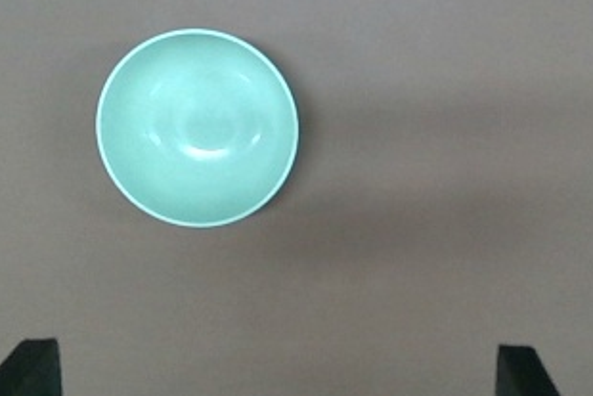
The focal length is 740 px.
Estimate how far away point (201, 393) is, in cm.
57.8
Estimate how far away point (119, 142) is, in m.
0.51
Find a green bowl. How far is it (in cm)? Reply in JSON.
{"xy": [196, 117], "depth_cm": 53.5}
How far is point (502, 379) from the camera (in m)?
0.14
